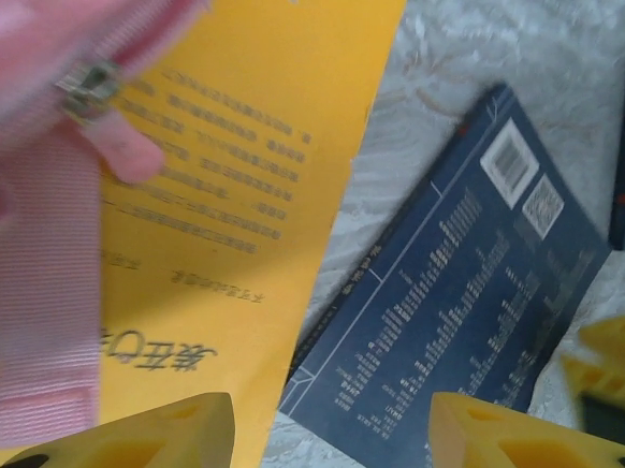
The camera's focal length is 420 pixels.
If this were one lens of a stereo pair, which would show the larger disparity between left and right images: the navy book at pixel (x=460, y=290) or the yellow book at pixel (x=245, y=161)?
Options: the navy book | the yellow book

the yellow book

If we keep only the pixel columns to the left of the navy book at pixel (x=460, y=290)'s center, is the yellow book at pixel (x=245, y=161)'s center kept?
Options: no | yes

yes

Does the yellow book at pixel (x=245, y=161) miss out on being the less distant of it and the navy book at pixel (x=460, y=290) from the lens?
Options: no | yes

no

If the picture were reflected across its vertical centre line, is the navy book at pixel (x=460, y=290) then to the left or right of the yellow book at pixel (x=245, y=161)?
Options: right | left

left

